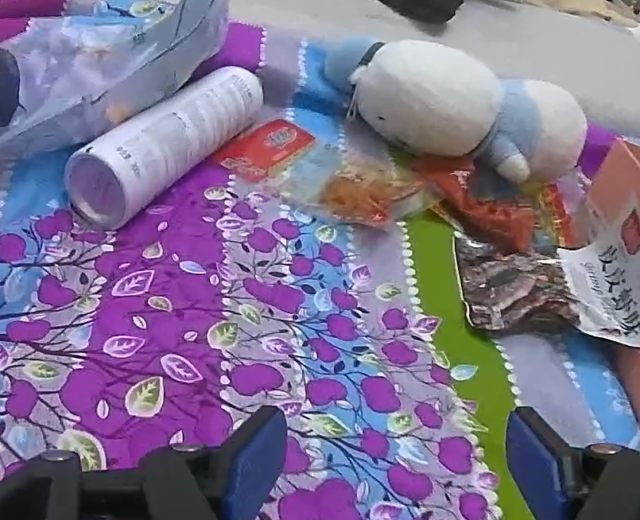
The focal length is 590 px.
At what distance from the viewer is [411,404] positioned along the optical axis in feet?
1.116

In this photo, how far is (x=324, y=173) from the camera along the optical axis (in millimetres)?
503

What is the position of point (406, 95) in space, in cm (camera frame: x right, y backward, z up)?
(7.4, -50.9, 14.6)

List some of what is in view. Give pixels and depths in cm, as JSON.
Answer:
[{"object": "bedspread", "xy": [145, 292], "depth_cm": 34.8}]

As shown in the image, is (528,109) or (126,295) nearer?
(126,295)

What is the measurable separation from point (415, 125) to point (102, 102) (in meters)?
0.271

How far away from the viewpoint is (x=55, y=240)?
0.362 meters

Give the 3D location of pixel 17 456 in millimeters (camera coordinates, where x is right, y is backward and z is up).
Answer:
(-146, -246, -90)

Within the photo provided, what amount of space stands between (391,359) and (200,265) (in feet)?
0.442

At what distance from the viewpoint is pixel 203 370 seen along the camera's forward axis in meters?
0.315

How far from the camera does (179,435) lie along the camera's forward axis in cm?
28.1

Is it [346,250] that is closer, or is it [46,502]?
[46,502]

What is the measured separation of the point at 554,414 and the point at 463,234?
18.4 cm

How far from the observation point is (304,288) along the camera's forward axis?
397 millimetres

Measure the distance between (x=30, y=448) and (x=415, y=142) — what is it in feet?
1.354

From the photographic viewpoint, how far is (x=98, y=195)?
1.253ft

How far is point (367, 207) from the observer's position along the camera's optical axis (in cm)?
45.1

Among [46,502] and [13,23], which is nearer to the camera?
[46,502]
